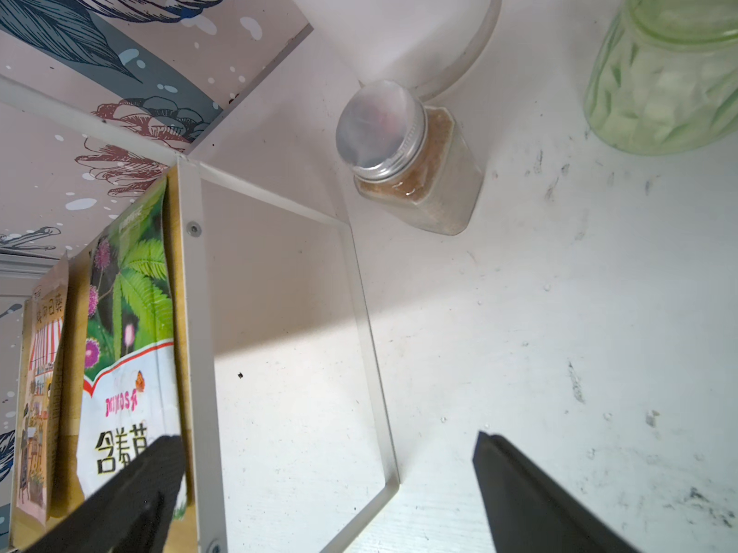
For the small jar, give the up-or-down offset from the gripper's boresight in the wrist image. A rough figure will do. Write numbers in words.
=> up: seven centimetres
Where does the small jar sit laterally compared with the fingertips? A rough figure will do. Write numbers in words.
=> right: three centimetres
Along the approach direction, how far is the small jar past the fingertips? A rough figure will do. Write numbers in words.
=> nine centimetres
